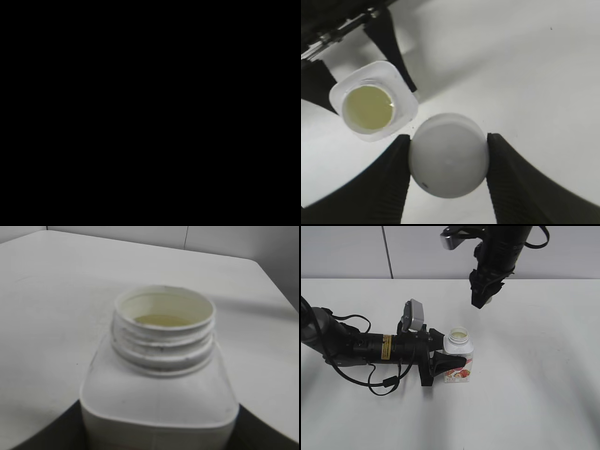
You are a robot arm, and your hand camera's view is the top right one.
How wide do my fingers need to spread to hold the open bottle located at x=373, y=107? Answer: 5.5 centimeters
